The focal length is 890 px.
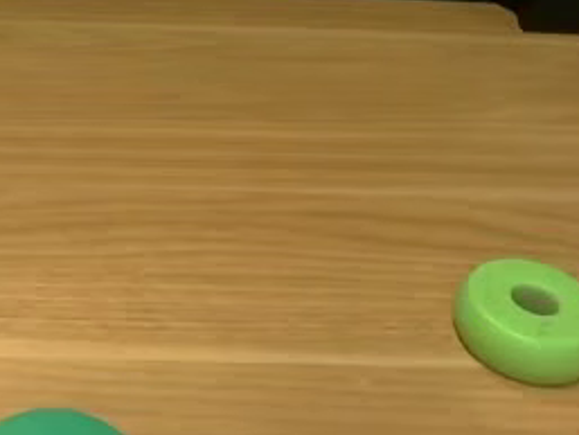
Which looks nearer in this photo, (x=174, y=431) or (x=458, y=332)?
(x=174, y=431)

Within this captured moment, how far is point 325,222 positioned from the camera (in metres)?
0.39

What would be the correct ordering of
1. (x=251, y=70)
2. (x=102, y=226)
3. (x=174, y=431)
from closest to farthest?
(x=174, y=431) < (x=102, y=226) < (x=251, y=70)

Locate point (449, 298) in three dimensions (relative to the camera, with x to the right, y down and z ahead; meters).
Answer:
(0.061, 0.031, 0.362)

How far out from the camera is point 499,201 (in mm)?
426

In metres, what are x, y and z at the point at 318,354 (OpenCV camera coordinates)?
(0.009, 0.049, 0.325)

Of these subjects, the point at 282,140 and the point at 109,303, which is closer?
the point at 109,303

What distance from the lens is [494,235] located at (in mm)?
402

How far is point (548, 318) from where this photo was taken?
33.0cm

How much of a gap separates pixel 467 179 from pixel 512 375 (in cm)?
13.4

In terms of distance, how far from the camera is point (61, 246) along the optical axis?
0.35 meters

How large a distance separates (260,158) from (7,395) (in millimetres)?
184

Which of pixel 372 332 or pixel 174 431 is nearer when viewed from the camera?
pixel 174 431

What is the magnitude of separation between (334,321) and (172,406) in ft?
0.25

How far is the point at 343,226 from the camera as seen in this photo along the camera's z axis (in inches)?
15.46

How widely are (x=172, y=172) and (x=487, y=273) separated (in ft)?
0.48

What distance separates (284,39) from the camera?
547 millimetres

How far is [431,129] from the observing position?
0.48m

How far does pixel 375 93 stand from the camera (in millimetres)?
500

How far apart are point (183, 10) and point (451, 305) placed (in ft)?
0.97

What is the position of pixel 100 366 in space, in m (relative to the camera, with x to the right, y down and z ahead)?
(-0.066, 0.052, 0.304)

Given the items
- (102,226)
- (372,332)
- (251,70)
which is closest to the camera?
(372,332)

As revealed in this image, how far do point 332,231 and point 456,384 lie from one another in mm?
92
